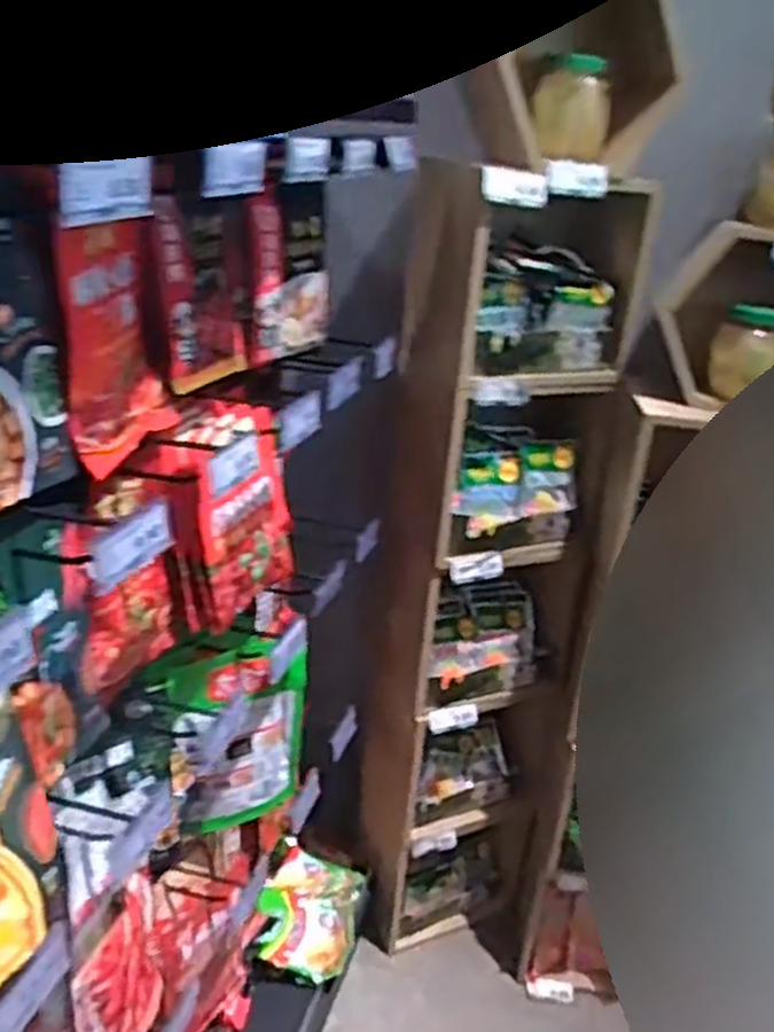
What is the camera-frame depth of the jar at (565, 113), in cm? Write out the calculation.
Opposite edges: (570, 52), (570, 160)
Real size across the view: about 15.2 cm
Apparent size = 160 - 52 = 108 px
Focal length: about 870 px
Depth = focal length * real size / apparent size = 870 * 15.2 / 108 = 122.4 cm
